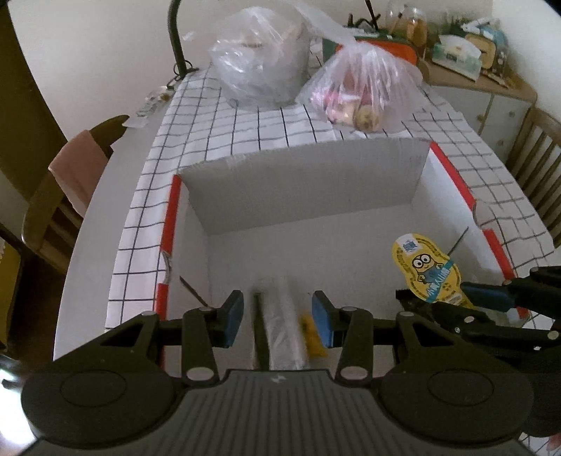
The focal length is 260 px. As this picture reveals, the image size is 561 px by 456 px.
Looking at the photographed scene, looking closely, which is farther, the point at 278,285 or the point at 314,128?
the point at 314,128

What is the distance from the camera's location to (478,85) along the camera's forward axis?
53.2 cm

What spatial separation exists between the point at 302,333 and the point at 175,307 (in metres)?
0.121

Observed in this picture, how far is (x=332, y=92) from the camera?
404 millimetres

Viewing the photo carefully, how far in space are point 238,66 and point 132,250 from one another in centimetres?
37.6

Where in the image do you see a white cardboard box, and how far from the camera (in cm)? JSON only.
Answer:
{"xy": [302, 182], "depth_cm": 27.8}

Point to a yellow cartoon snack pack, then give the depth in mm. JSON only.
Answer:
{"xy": [424, 270], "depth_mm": 190}

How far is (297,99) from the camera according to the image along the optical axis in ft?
1.528

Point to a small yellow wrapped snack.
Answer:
(312, 337)

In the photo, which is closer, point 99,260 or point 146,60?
point 99,260

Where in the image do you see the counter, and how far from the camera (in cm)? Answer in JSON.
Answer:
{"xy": [224, 133], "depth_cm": 45.6}

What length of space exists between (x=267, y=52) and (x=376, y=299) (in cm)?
44.8

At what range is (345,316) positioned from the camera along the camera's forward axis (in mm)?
99

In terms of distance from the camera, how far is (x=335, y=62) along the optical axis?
0.365m

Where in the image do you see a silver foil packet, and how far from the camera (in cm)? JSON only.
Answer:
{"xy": [281, 326], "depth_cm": 24.8}

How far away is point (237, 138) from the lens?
43.8 cm

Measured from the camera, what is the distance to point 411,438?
0.115ft

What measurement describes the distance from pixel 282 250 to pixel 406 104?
337mm

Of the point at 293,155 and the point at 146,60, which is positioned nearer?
the point at 293,155

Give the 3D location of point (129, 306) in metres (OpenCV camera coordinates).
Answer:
(-0.184, 0.090, 0.280)

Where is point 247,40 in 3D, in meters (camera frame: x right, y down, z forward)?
(-0.058, -0.374, 0.406)

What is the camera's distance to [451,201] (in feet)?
0.734
